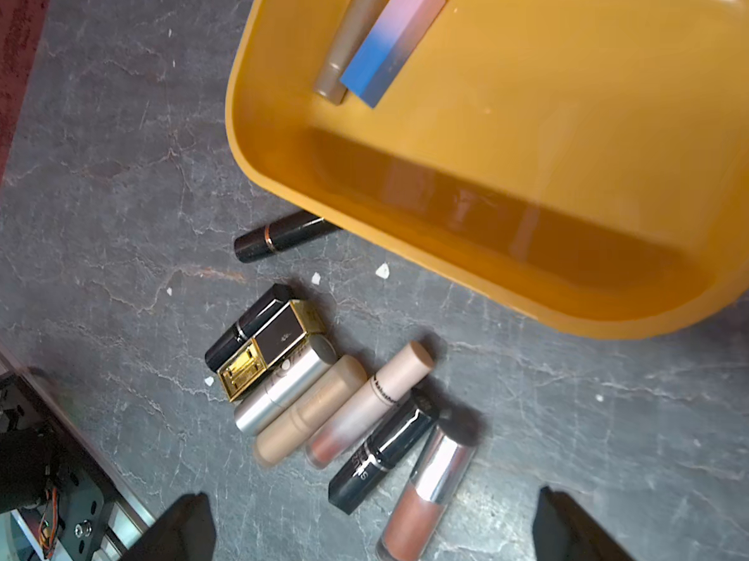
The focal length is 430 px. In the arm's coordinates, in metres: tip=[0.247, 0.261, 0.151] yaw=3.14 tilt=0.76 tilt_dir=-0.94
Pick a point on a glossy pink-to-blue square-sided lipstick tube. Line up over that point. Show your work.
Glossy pink-to-blue square-sided lipstick tube: at (416, 2)
Where the gripper would land: (507, 418)
Offset right in the image ≈ -0.034 m
Offset up in the image ≈ 0.207 m
Image right, in the arm's axes = (cos(yaw), sin(yaw)) = (cos(3.14), sin(3.14)) = (-1.000, 0.002)
Image up, in the arm's axes = (-sin(yaw), cos(yaw)) = (-0.002, -1.000)
Move = offset right * image right + offset up * image up = -0.034 * (-1.000, 0.002) + 0.207 * (-0.002, -1.000) = (0.034, -0.207) m
New position = tip + move = (0.247, 0.261) + (0.034, -0.207) = (0.281, 0.054) m
Distance to move = sqrt(0.034^2 + (-0.207)^2) = 0.210 m
Lined up before the move (within 0.02 m)? 0.210 >= 0.02, so no
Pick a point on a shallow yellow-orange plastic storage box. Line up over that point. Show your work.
Shallow yellow-orange plastic storage box: at (593, 147)
Where the gripper would land: (507, 418)
Offset right in the image ≈ 0.046 m
Offset up in the image ≈ 0.122 m
Image right, in the arm's axes = (cos(yaw), sin(yaw)) = (cos(3.14), sin(3.14)) = (-1.000, 0.002)
Image up, in the arm's axes = (-sin(yaw), cos(yaw)) = (-0.002, -1.000)
Move = offset right * image right + offset up * image up = 0.046 * (-1.000, 0.002) + 0.122 * (-0.002, -1.000) = (-0.046, -0.122) m
New position = tip + move = (0.247, 0.261) + (-0.046, -0.122) = (0.201, 0.139) m
Distance to move = sqrt((-0.046)^2 + (-0.122)^2) = 0.130 m
Lined up before the move (within 0.02 m)? 0.130 >= 0.02, so no
